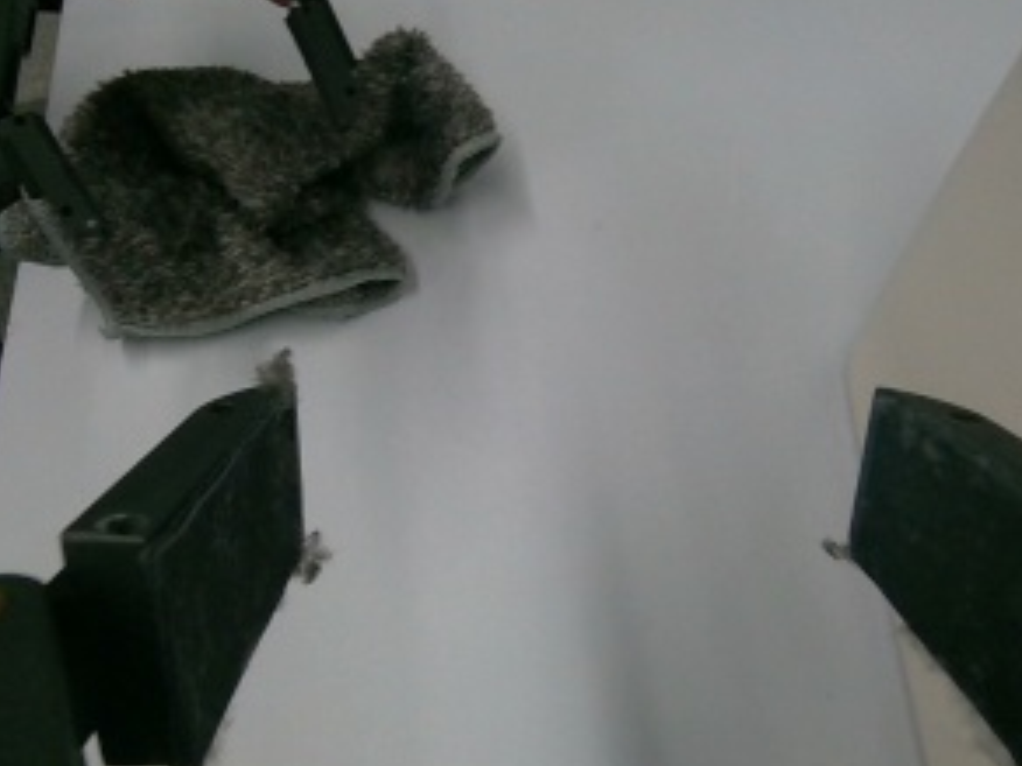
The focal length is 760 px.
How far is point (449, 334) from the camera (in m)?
0.304
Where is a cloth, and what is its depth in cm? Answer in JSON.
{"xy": [236, 215], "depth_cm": 29.2}
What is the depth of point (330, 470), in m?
0.279
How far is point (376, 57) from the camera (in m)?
0.294
